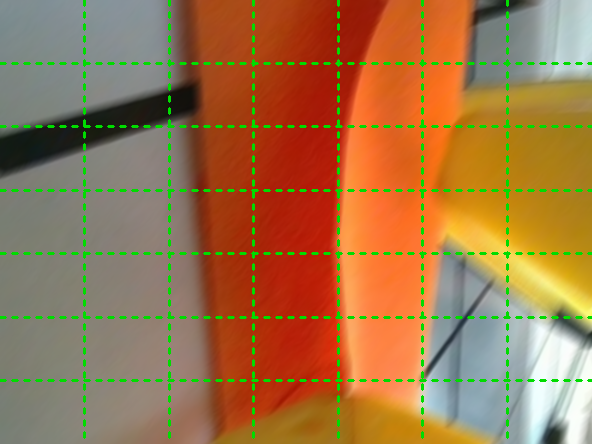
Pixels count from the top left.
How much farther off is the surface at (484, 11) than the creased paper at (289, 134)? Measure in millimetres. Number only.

76

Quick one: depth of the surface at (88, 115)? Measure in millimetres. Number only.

70

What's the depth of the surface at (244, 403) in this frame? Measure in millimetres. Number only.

104

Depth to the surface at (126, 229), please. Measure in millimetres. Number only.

78

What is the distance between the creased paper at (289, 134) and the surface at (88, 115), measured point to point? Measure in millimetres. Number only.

34

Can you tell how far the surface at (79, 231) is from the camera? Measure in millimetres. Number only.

72

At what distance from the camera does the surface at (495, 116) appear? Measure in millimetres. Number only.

89

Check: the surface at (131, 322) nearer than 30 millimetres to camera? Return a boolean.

False

